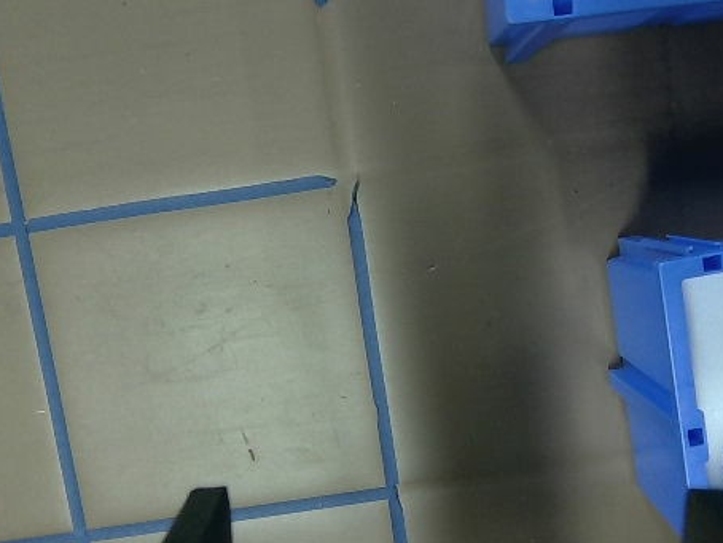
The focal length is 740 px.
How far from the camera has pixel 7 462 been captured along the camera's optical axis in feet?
1.846

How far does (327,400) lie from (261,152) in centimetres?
18.8

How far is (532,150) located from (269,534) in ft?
1.139

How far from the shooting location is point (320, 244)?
0.537 meters

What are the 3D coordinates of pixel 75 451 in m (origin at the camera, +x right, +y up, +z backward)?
(-0.214, -0.135, -0.560)

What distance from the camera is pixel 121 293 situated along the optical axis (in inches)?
21.47

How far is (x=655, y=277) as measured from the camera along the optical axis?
1.408 ft

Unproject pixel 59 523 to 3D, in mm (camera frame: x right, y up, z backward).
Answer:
(-229, -191, -567)

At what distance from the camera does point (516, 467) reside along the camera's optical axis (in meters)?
0.551

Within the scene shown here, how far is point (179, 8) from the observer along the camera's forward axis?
1.711 feet

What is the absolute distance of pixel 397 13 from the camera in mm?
517

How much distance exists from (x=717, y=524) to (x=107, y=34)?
513 mm

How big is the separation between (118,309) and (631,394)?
0.371 m

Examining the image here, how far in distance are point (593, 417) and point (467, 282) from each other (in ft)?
0.456

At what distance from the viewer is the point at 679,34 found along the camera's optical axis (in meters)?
0.512

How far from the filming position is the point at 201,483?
1.838 feet

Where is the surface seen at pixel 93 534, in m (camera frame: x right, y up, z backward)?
(-0.204, -0.200, -0.567)

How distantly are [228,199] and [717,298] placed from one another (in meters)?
0.354
